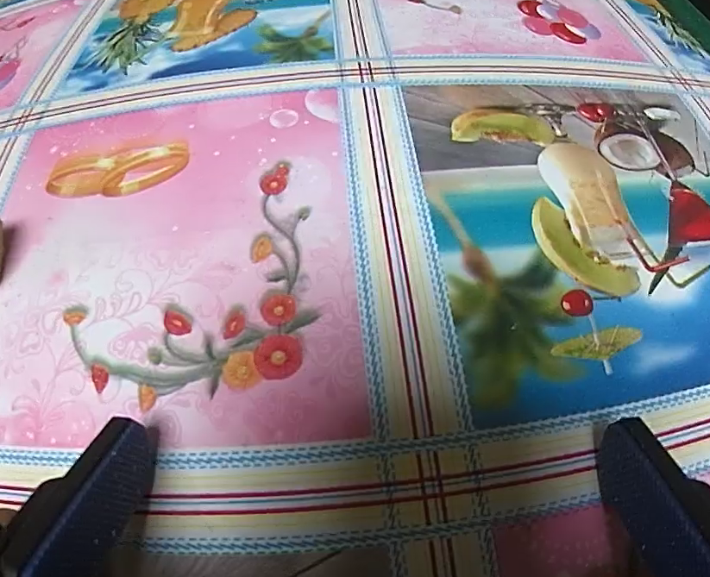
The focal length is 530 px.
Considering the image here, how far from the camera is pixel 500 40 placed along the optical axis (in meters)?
0.207

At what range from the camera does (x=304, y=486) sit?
0.109 m

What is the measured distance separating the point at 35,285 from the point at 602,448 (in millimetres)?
159

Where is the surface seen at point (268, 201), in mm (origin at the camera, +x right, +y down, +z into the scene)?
(-26, -26, 155)

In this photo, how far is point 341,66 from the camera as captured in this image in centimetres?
19.4

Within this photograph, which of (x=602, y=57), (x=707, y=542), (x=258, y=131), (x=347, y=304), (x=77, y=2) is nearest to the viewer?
(x=707, y=542)

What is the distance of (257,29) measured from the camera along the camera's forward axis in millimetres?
215

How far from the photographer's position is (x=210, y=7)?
0.232 metres

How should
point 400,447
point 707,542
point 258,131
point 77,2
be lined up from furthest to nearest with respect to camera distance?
point 77,2 > point 258,131 > point 400,447 > point 707,542

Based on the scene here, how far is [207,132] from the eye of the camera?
174 mm

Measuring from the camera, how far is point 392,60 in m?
0.197

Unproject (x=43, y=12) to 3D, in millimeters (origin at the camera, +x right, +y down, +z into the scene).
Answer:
(-194, -167, 253)

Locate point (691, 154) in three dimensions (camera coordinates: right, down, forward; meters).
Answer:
(0.127, -0.050, 0.167)

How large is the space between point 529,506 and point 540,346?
0.041 metres

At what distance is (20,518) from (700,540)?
0.109m

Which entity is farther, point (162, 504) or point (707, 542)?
point (162, 504)

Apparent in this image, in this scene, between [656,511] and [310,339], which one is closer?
[656,511]

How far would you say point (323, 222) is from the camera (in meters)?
0.150

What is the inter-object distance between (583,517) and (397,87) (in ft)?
0.508

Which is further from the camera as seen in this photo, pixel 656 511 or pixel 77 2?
pixel 77 2

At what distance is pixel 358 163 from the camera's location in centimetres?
16.3

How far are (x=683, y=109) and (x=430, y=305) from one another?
0.498 ft

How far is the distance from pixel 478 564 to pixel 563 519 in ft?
0.070
